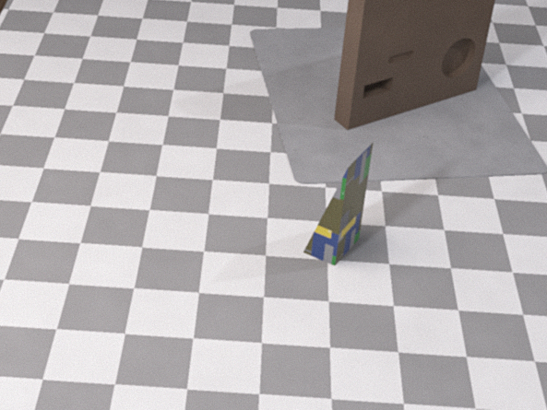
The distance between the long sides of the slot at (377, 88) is 0.015 m.
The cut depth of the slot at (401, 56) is 0.003 m.
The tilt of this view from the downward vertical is 53 degrees.
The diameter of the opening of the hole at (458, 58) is 0.045 m.
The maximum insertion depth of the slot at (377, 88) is 0.016 m.
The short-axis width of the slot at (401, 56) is 0.008 m.
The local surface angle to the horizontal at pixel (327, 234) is 90 degrees.
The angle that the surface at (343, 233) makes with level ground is 90 degrees.
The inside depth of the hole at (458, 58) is 0.009 m.
